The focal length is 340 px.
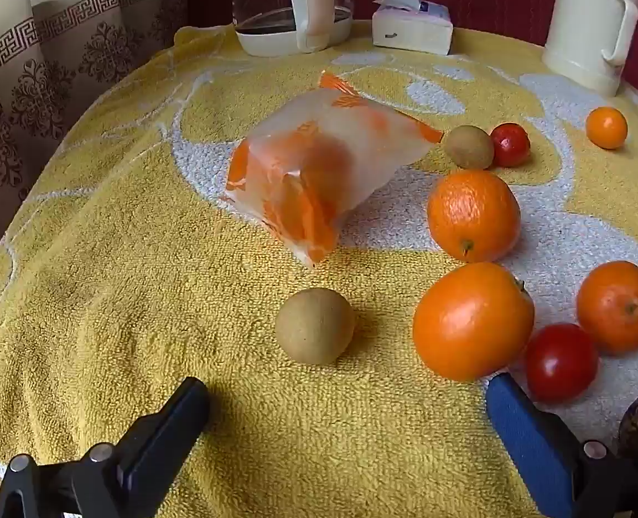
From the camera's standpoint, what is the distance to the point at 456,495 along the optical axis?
8.0 centimetres

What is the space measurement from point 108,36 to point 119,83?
354 millimetres

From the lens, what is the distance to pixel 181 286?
146mm

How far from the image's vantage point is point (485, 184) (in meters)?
0.118

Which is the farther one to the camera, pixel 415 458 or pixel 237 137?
pixel 237 137

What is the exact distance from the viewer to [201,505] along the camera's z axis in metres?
0.085

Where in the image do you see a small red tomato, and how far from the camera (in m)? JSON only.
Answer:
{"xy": [561, 363], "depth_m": 0.087}

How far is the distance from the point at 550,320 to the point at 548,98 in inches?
10.59

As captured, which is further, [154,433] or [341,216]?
[341,216]

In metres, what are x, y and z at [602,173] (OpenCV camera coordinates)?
(0.208, -0.069, 0.182)

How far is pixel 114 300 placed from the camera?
14.2 cm

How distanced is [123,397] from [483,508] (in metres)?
0.134

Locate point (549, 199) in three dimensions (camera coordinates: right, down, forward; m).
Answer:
(0.135, -0.038, 0.166)

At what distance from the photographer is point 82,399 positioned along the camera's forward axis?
0.352 ft

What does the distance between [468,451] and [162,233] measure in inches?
6.84

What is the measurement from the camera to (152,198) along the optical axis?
0.191 meters

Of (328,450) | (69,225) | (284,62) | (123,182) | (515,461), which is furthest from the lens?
(284,62)

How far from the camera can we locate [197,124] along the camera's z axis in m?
0.240
